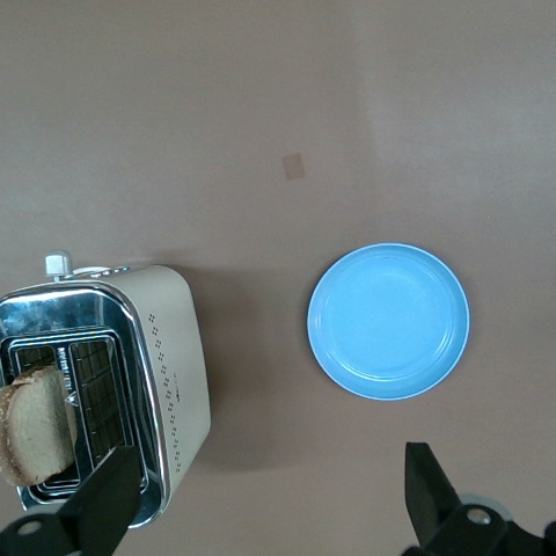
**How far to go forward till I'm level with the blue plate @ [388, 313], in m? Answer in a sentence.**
Only counting the approach direction, the blue plate @ [388, 313] is forward of the fingertip plane by 0.405m.

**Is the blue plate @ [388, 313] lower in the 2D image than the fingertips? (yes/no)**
No.

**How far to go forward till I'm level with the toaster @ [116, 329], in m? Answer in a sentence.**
Only counting the approach direction, the toaster @ [116, 329] is forward of the fingertip plane by 0.242m.

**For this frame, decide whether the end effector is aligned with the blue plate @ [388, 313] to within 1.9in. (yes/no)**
No

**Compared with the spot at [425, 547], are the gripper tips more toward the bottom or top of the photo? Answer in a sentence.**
The gripper tips are nearer the top of the photo than the spot at [425, 547].

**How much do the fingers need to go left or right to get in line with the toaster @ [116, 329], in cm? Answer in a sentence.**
The horizontal offset in the image from the tool tip to the toaster @ [116, 329] is 16.0cm left.

